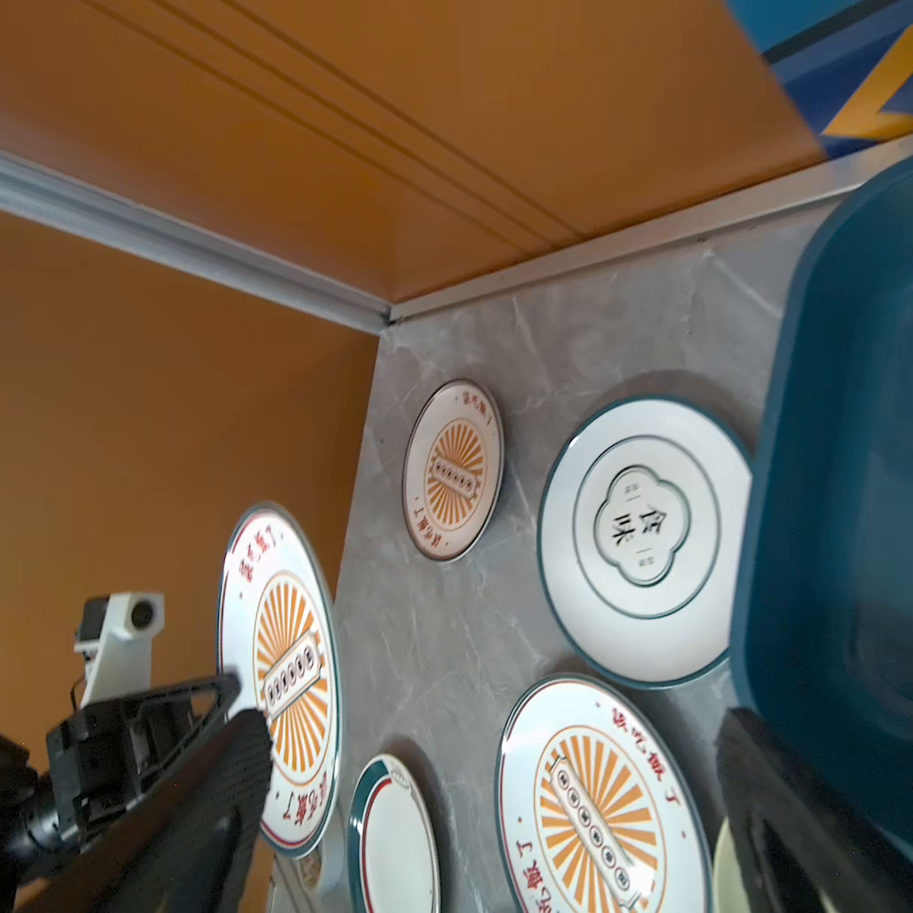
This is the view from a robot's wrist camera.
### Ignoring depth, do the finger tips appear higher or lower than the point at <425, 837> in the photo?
The finger tips are higher in the photo.

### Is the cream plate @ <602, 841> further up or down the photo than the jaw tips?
The cream plate @ <602, 841> is further down in the photo.

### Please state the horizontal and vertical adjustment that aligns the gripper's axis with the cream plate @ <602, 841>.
Go 7.7cm to the right and 29.2cm down.

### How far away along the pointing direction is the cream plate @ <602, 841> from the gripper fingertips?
Around 13.2cm to go.

